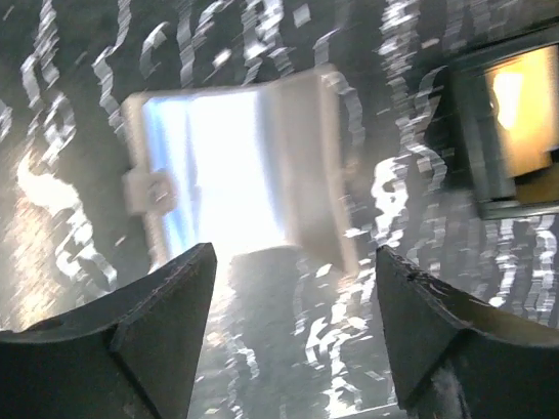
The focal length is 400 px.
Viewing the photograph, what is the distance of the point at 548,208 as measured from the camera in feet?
0.876

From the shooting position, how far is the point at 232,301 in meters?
0.268

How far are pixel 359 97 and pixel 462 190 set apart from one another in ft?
0.398

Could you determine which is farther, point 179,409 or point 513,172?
point 513,172

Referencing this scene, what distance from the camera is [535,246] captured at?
36.2 centimetres

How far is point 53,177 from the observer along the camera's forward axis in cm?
22.2

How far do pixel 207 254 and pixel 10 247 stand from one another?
14.7 centimetres

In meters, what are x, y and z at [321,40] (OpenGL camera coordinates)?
(0.028, 0.112, -0.259)

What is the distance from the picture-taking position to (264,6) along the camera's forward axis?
24.4 cm

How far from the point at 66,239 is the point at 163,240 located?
2.06 inches

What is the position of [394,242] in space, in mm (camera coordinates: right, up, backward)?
(89, -25, -306)

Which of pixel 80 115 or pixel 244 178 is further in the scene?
pixel 244 178

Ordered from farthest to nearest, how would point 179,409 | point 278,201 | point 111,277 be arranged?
1. point 278,201
2. point 111,277
3. point 179,409

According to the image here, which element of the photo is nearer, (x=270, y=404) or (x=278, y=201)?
(x=278, y=201)

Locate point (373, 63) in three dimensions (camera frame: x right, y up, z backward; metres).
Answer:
(0.066, 0.103, -0.275)

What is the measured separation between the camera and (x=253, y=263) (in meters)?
0.269

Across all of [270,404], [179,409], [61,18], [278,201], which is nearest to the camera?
[179,409]

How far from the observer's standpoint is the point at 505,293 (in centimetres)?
35.7

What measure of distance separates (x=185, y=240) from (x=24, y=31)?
0.139 meters

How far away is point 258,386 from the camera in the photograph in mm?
286

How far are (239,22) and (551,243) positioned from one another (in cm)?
34.6

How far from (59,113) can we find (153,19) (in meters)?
0.073

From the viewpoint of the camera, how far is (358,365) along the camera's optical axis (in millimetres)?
313
